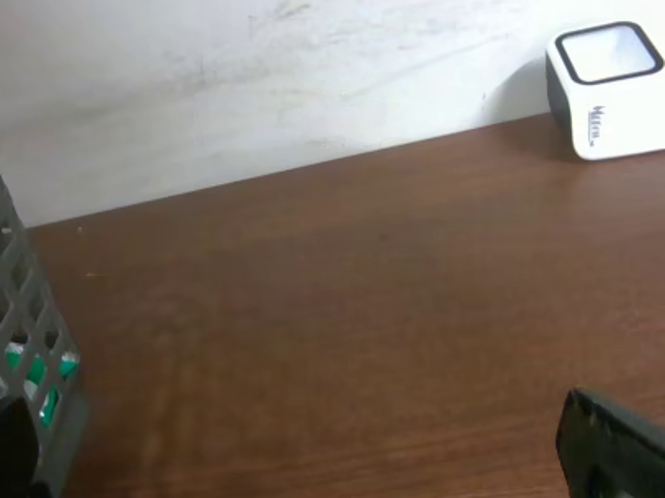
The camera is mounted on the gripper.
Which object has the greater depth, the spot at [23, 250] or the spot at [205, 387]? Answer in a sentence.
The farther one is the spot at [205, 387].
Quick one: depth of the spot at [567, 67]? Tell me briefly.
494 millimeters.
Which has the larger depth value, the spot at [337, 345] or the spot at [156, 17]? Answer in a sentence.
The spot at [156, 17] is further.
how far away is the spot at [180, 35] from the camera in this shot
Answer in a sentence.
It's 552 millimeters away.
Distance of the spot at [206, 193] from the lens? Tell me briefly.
629 millimeters, roughly.
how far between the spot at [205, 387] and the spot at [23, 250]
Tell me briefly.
Estimated: 144 millimeters.
